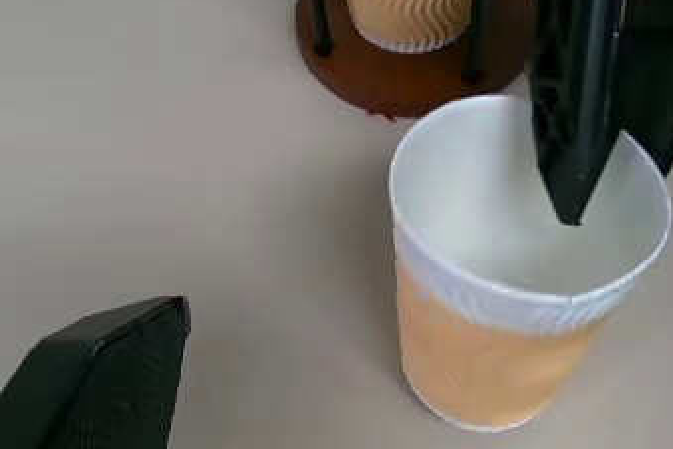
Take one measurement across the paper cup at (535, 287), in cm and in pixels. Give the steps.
Actual size: about 9.2 cm
Edges: (524, 100), (543, 407)
Size in pixels = sqrt((543 - 524)^2 + (407 - 100)^2) = 308 px
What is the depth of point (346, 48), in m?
0.325
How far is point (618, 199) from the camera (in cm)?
20.3
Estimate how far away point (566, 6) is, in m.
0.191
